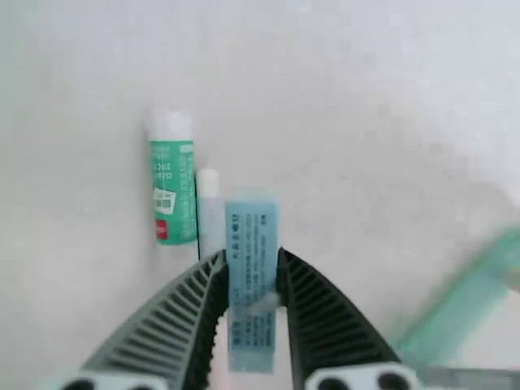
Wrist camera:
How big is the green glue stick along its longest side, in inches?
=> 2.4
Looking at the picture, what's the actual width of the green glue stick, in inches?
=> 0.7
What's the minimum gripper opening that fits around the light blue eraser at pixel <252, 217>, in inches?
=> 0.6
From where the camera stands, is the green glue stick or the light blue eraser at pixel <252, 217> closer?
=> light blue eraser
